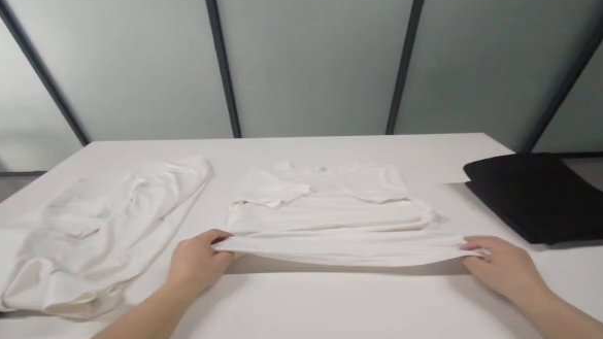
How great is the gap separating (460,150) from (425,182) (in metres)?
0.261

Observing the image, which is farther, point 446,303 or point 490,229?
point 490,229

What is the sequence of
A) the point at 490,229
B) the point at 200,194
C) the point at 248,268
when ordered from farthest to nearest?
the point at 200,194 > the point at 490,229 > the point at 248,268

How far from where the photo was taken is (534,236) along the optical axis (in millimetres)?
520

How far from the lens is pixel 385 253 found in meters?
0.445

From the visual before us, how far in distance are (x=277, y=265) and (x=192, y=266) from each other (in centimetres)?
11.4

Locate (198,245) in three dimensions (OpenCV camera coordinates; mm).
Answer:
(-138, 135, 409)

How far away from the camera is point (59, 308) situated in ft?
1.044

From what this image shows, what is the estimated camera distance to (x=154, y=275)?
44.5 cm

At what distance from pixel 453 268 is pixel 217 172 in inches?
22.42

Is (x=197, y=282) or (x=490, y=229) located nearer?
(x=197, y=282)

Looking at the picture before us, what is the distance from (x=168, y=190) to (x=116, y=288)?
1.036ft

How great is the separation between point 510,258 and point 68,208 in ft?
2.471

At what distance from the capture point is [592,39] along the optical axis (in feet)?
6.717

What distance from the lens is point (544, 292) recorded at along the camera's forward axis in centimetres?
33.8

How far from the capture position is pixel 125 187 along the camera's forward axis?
689mm

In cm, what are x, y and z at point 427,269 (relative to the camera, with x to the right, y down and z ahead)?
(17.0, 17.8, 40.5)

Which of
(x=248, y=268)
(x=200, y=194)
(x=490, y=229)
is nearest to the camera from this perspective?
(x=248, y=268)

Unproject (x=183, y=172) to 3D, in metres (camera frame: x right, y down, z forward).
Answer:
(-0.276, 0.015, 0.763)

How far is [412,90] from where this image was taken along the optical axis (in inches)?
85.20

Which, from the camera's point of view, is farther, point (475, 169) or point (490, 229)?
point (475, 169)

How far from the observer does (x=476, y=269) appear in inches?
15.68

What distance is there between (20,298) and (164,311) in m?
0.200
